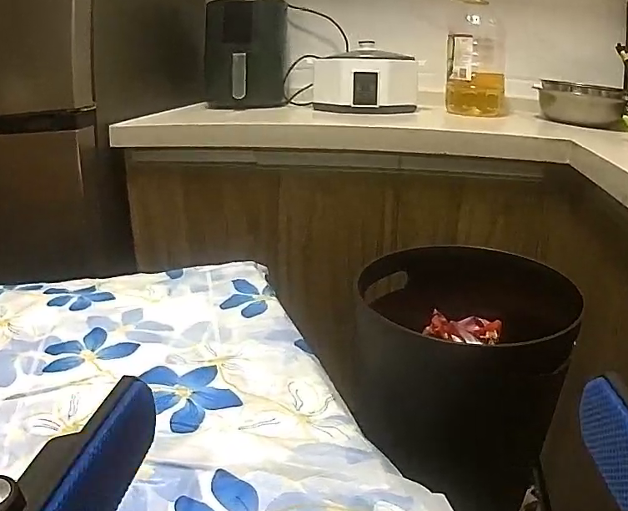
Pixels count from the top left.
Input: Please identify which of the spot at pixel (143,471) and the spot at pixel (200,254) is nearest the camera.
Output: The spot at pixel (143,471) is closer to the camera.
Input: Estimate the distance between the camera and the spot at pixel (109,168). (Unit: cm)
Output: Roughly 109.0 centimetres from the viewpoint.
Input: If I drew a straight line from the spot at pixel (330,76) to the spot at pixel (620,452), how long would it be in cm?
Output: Straight line: 120.2 centimetres.
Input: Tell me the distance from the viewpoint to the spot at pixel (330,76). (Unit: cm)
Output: 119.6 centimetres, roughly.
